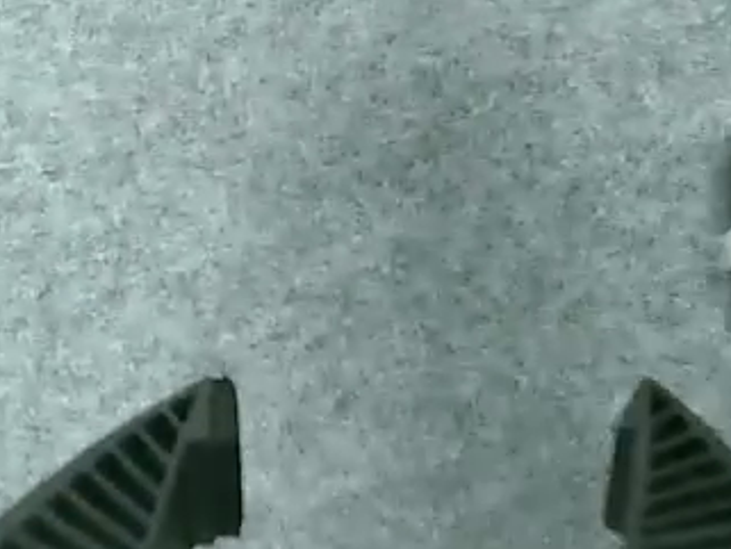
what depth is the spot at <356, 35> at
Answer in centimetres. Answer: Close to 28.5 cm.
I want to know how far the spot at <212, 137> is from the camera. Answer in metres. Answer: The spot at <212, 137> sits about 0.280 m away.
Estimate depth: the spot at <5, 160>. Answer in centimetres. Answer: Maybe 28.1 cm.
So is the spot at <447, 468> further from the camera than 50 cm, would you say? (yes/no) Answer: no
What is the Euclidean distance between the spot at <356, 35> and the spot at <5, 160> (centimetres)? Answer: They're about 10.4 cm apart.
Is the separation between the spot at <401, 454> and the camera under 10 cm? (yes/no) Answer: no
